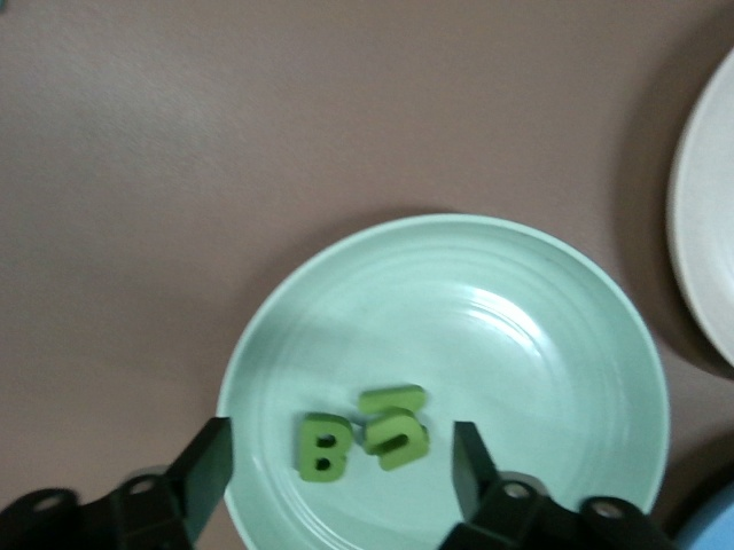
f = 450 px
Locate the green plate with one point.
(x=551, y=343)
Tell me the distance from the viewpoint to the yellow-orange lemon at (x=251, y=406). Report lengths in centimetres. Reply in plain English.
The camera can't see the yellow-orange lemon from here.
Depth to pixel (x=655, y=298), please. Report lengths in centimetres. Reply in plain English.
Looks like 21.4cm.
